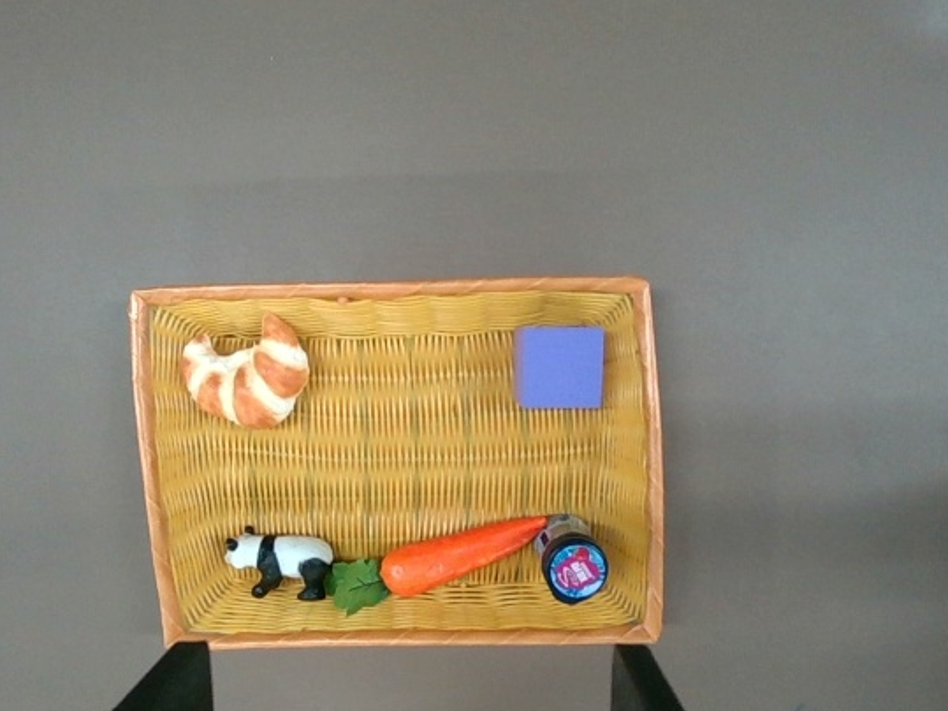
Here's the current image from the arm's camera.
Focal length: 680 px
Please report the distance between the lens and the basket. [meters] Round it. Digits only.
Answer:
0.58
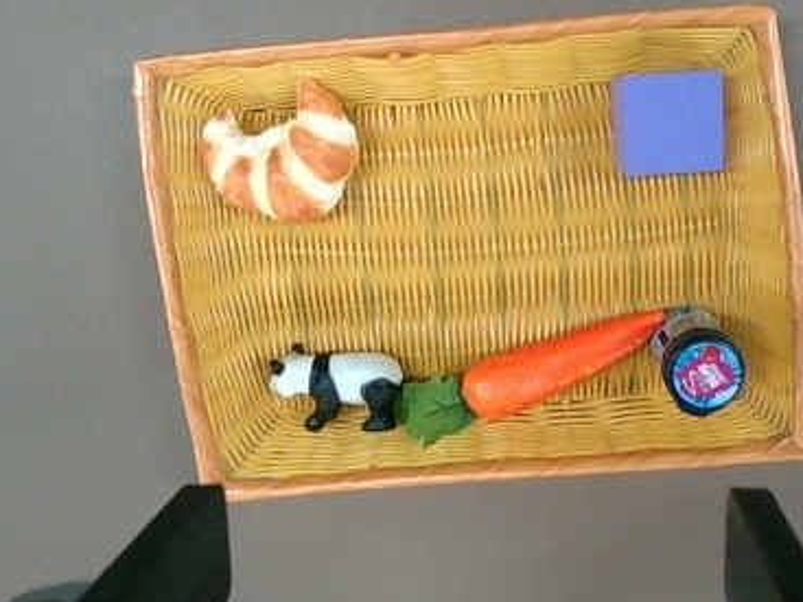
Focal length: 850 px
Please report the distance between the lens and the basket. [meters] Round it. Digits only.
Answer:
0.58
